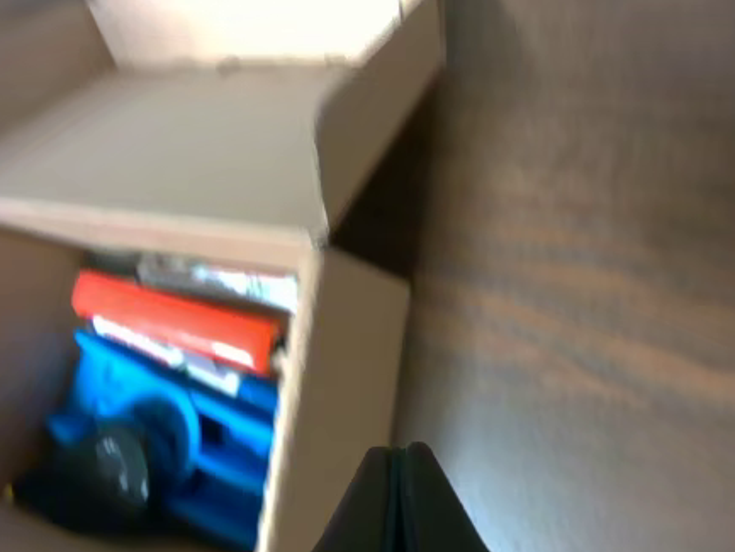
Q: How far are the spot at (389, 272) and the spot at (34, 486) from each other, in inches? Reply in plain English.
A: Estimated: 7.7 inches.
Q: Depth comparison between the spot at (34, 486) and the spot at (712, 58): which is farther? Reply in plain English.
A: The spot at (34, 486) is more distant.
Q: Give the depth of the spot at (177, 345) relative to the camera. Use inches. Reply in plain English.
A: Looks like 10.3 inches.
Q: Now find how far the spot at (343, 406) is from the spot at (177, 345). Use inches. Reply in plain English.
A: About 4.3 inches, straight-line.
